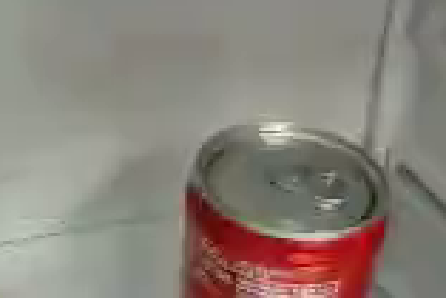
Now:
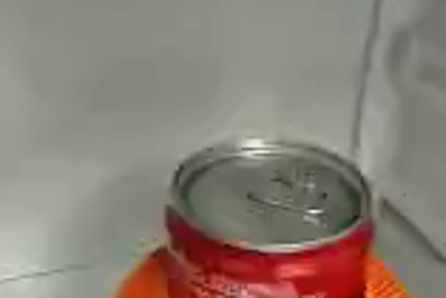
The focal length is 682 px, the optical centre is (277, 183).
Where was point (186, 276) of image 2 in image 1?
moved
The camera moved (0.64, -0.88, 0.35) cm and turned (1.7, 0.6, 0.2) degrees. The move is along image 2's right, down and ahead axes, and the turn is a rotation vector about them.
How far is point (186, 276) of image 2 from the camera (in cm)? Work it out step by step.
Same point in image 1: it moved, so can't triangulate
Depth ≈ 15.2 cm
